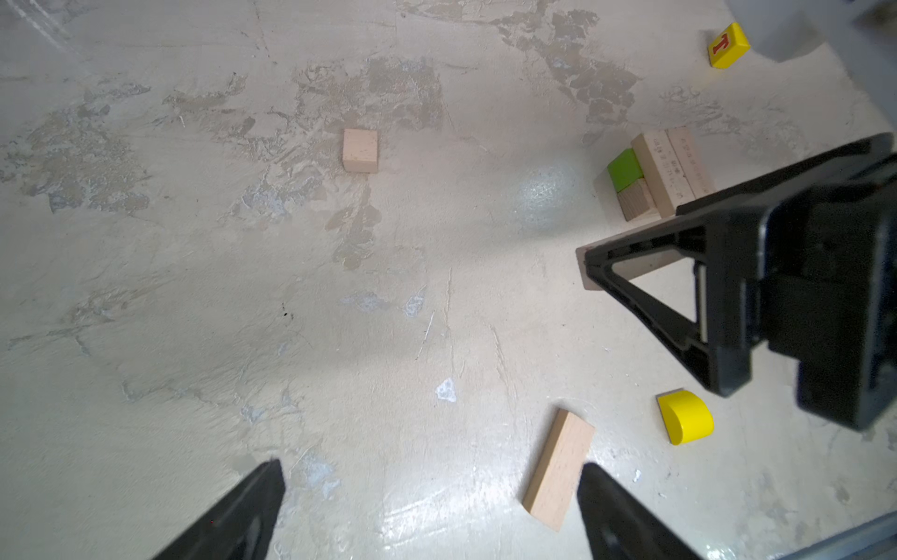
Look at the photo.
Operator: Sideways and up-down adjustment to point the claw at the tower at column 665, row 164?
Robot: right 21.0 centimeters / up 4.2 centimeters
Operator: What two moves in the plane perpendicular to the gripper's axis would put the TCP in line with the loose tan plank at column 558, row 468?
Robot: right 9.9 centimeters / down 14.4 centimeters
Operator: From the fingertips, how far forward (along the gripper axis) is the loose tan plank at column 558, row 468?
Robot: 8.6 centimeters
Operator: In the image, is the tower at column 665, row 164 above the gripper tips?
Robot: yes
